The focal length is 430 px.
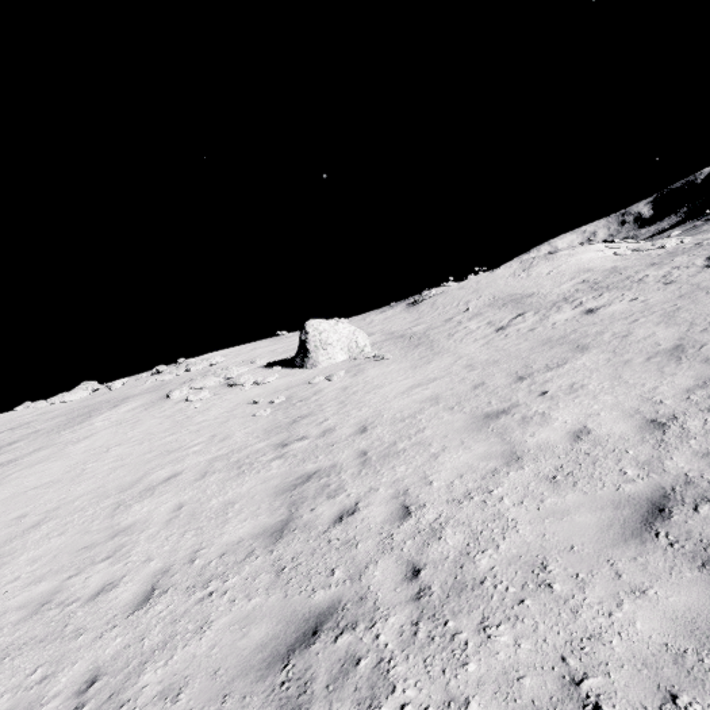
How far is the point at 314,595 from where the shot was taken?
17.9 feet

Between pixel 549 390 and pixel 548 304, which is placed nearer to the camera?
pixel 549 390

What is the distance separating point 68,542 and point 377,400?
324 inches

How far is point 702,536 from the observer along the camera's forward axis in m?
4.56

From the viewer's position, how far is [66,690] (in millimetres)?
5059

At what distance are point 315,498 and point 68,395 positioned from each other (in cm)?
2285

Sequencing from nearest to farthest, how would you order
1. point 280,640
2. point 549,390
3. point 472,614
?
1. point 472,614
2. point 280,640
3. point 549,390

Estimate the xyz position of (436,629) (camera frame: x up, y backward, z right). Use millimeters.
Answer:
(-2761, -4419, 800)

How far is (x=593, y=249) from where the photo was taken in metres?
32.2

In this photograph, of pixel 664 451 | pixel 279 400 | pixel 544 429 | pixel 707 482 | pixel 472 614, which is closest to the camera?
pixel 472 614

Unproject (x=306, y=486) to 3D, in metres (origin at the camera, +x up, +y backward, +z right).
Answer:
(-2.64, -8.66, -1.00)

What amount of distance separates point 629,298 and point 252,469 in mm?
14463

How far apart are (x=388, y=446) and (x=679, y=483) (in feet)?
16.7

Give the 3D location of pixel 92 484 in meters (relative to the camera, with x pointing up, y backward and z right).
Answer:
(-3.68, -11.81, -7.42)

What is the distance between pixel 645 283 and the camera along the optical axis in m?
17.9

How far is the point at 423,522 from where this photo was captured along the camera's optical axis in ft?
20.7

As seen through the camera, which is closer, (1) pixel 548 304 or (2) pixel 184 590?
(2) pixel 184 590

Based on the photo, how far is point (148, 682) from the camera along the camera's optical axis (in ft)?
15.8

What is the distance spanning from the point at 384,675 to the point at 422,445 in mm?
5133

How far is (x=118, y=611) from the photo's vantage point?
6279 millimetres

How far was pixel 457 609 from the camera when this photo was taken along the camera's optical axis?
4.59m

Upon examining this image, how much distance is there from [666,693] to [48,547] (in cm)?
1058

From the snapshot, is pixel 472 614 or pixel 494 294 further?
pixel 494 294
